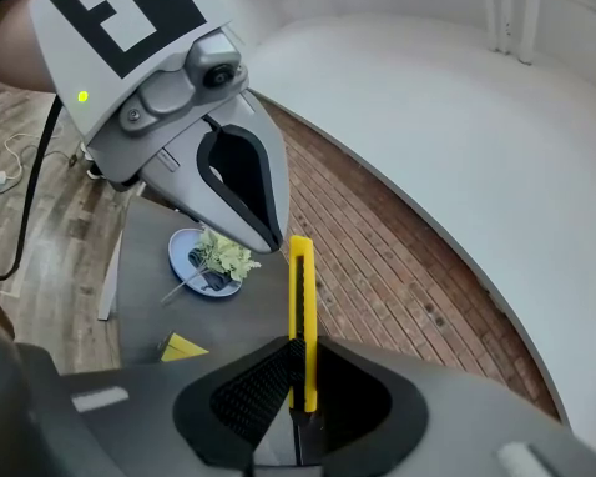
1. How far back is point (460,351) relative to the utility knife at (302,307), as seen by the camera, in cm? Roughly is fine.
44 cm
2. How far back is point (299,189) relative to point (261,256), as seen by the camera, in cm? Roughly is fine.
33 cm
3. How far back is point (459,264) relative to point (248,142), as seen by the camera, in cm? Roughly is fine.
54 cm
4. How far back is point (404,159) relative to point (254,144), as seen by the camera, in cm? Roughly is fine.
67 cm
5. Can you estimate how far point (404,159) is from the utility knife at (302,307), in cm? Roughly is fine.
94 cm
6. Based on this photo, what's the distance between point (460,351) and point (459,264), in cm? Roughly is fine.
37 cm
